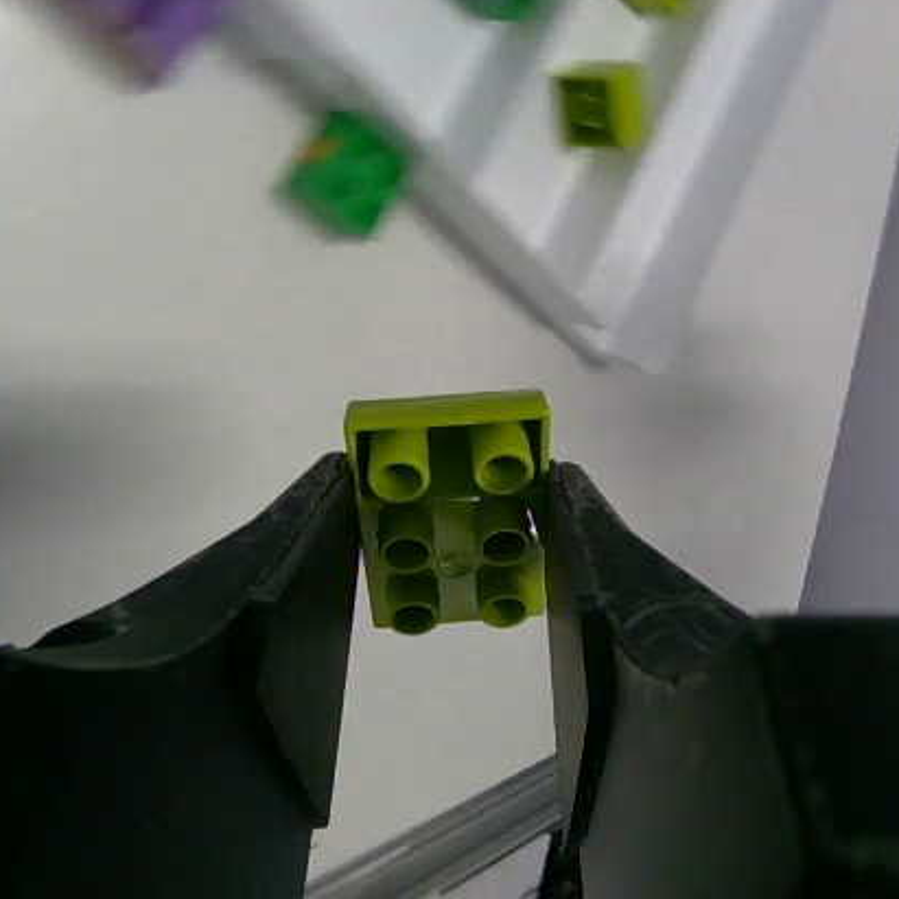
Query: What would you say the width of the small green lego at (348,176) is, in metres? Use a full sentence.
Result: The true width of the small green lego at (348,176) is 0.032 metres.
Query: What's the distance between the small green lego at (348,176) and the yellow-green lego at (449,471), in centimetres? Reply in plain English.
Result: Straight-line distance, the small green lego at (348,176) to the yellow-green lego at (449,471): 16.1 centimetres.
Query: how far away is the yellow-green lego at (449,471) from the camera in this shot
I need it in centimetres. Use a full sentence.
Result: In camera coordinates, the yellow-green lego at (449,471) has a depth of 13.9 centimetres.
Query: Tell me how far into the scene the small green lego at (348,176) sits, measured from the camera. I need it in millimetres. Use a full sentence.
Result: From where the picture was taken, the small green lego at (348,176) is about 273 millimetres away.
